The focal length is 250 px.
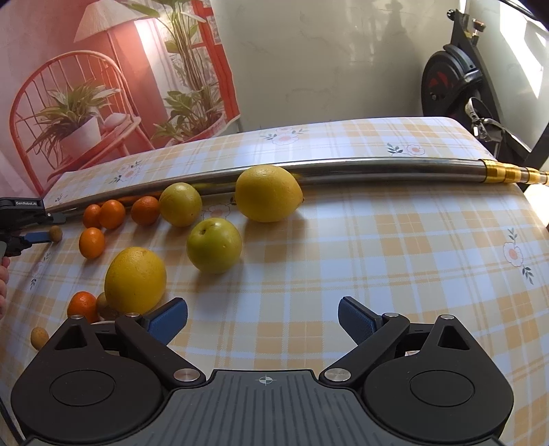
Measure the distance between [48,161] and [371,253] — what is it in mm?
819

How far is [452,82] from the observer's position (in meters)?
0.644

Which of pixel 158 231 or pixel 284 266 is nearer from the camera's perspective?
pixel 284 266

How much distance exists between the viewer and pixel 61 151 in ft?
1.807

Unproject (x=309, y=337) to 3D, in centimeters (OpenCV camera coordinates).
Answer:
(3.4, 7.1, 17.5)

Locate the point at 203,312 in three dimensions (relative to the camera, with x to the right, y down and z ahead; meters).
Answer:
(-0.048, 0.060, 0.204)

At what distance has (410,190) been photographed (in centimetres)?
24.3

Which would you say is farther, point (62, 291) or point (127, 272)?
point (62, 291)

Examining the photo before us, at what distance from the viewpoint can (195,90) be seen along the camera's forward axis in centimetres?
87.0

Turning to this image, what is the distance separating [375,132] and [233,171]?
222mm

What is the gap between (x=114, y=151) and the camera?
2.288 feet

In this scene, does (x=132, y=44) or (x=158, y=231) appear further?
(x=132, y=44)

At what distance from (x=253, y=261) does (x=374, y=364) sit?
0.171 meters

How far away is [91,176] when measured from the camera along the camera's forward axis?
0.436 metres

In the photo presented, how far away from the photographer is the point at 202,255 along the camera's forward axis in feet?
0.667

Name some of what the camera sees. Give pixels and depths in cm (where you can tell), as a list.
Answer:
- big yellow fruit (136, 279): 18.5 cm
- green apple (214, 244): 20.0 cm
- exercise bike (456, 79)

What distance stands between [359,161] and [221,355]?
22.5cm

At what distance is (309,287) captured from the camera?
200mm
